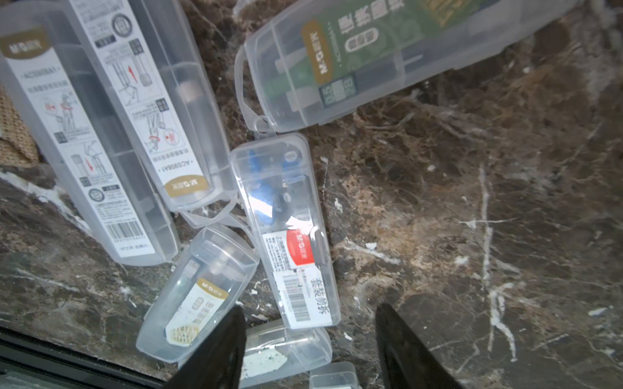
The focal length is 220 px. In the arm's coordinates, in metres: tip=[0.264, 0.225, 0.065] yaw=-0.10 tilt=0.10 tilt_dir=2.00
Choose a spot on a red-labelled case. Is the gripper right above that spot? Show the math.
Red-labelled case: pixel (289, 242)
Where the gripper would land: (315, 258)
Offset right in the picture ≈ -0.015 m
Offset up in the picture ≈ 0.011 m
Picture right, in the arm's axes = (cos(yaw), sin(yaw)) = (cos(-0.10), sin(-0.10)) = (0.995, -0.100)
Picture up, in the arm's axes = (-sin(yaw), cos(yaw)) = (0.100, 0.995)
Move = offset right × picture right + offset up × picture up = -0.015 × (0.995, -0.100) + 0.011 × (0.100, 0.995) = (-0.014, 0.012) m
Goal = tip + move = (0.264, 0.225) + (-0.014, 0.012) = (0.250, 0.237) m
Distance to move = √((-0.014)² + 0.012²) = 0.018 m
Lined up (within 0.02 m)? 0.018 < 0.02, so yes
